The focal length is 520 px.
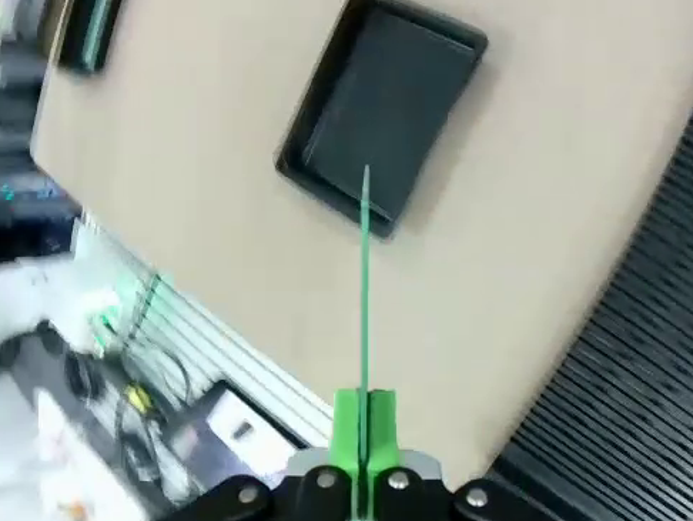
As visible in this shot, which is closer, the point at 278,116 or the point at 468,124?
the point at 468,124

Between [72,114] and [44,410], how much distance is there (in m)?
0.845

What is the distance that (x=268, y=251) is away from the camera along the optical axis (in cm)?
53.2

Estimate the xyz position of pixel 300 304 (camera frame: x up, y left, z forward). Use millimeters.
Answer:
(-45, 47, 517)

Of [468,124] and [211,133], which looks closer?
[468,124]

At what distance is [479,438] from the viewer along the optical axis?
16.73 inches

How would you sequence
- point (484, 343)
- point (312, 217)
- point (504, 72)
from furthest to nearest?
1. point (312, 217)
2. point (484, 343)
3. point (504, 72)

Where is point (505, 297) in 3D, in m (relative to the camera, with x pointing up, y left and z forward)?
(-0.030, -0.130, 0.404)

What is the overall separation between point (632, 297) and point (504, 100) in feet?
0.607

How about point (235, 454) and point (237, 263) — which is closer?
point (237, 263)

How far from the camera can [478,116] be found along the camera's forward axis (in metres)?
0.401

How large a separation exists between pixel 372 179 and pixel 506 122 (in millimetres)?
132

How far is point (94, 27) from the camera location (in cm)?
67.8

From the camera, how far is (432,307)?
44.0 cm

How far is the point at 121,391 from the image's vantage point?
903mm

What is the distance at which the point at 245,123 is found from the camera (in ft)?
1.748

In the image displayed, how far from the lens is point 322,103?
465 millimetres

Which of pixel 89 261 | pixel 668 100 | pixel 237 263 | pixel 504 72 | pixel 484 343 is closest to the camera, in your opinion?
pixel 668 100

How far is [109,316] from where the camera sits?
903 mm

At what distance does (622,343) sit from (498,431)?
139 mm

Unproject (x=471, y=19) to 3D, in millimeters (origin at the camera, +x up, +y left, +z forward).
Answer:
(206, -105, 393)

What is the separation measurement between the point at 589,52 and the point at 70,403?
1.264 m

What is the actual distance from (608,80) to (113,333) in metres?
0.903
